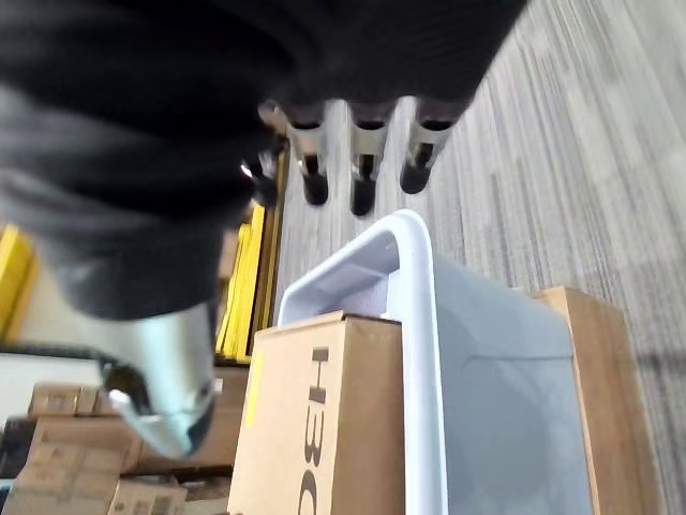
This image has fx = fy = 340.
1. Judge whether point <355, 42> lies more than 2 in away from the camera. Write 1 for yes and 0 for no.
1
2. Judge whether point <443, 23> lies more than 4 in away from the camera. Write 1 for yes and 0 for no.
0
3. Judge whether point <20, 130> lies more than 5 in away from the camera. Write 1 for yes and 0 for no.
0
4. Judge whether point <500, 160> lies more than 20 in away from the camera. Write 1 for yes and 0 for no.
1
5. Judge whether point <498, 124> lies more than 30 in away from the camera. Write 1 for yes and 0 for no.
1
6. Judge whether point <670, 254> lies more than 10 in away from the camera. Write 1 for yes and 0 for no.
1
